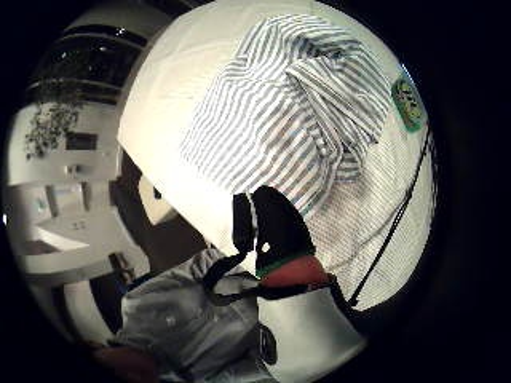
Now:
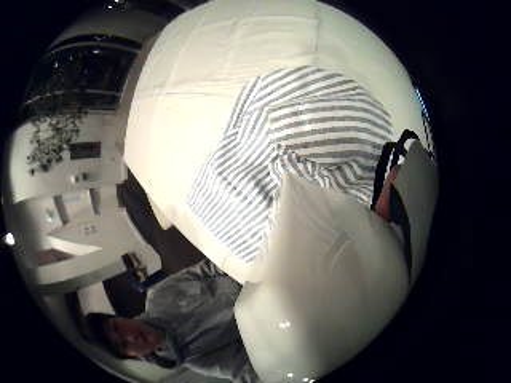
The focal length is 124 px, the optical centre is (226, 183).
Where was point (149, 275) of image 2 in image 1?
[136, 278]
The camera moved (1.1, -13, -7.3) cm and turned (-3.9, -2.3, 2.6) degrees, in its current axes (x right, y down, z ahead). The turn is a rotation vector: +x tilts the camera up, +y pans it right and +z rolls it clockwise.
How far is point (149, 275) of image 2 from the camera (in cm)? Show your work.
Match in image 1: (136, 278)
Lens distortion: too large to triangulate
Estimated depth ≈ 203.8 cm
